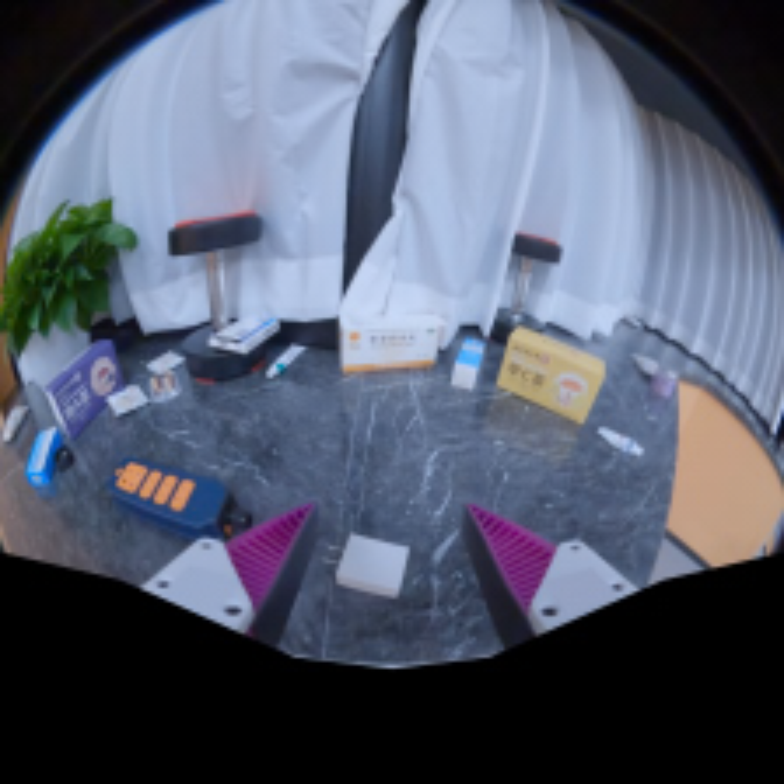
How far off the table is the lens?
about 26.2 cm

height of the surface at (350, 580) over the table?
about 1.7 cm

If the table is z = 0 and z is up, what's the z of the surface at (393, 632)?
about 0.0 cm

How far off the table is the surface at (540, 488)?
about 0.0 cm

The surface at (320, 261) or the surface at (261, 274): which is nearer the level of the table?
the surface at (261, 274)

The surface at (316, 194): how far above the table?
about 29.1 cm

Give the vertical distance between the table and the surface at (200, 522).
about 3.3 cm

